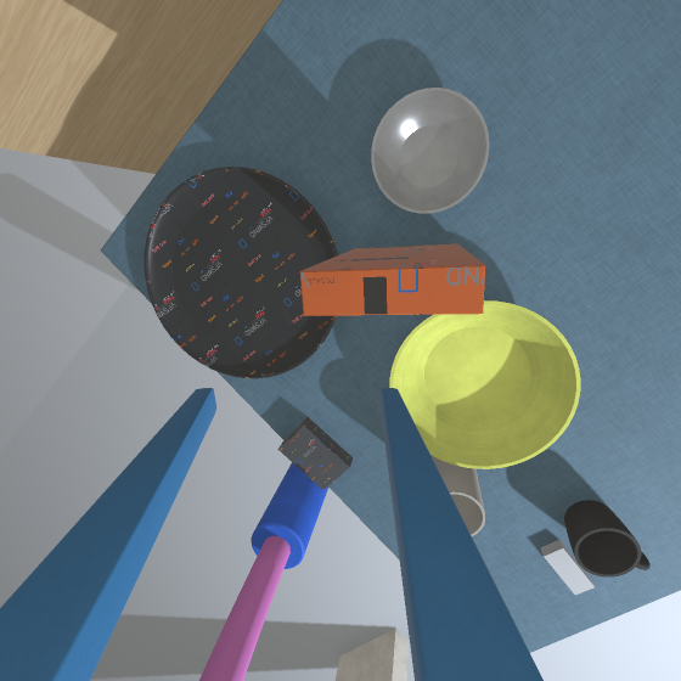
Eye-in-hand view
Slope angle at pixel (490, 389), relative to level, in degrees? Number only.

0

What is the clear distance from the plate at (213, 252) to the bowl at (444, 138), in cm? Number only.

8

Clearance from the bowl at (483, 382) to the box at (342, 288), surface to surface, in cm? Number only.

3

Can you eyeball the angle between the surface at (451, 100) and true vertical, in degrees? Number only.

29

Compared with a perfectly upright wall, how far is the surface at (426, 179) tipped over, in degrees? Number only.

90

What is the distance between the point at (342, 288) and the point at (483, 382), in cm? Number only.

31

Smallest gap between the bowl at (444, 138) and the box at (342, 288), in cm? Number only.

4

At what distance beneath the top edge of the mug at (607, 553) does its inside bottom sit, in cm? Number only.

5

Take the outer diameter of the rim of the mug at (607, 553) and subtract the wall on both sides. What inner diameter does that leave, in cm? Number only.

6

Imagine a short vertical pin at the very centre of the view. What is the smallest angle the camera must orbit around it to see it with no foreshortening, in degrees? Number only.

70

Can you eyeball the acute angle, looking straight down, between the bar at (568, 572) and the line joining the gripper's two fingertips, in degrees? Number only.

50

